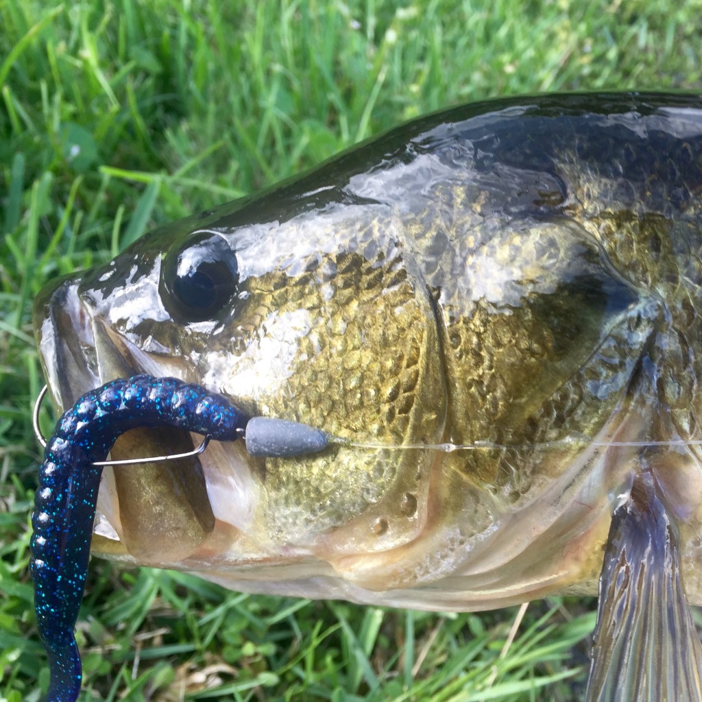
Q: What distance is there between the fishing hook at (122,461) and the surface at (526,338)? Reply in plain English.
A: 8.9cm
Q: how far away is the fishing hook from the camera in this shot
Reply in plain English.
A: The fishing hook sits about 21.5cm away.
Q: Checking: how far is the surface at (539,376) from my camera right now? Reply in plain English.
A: 21.4cm or so.
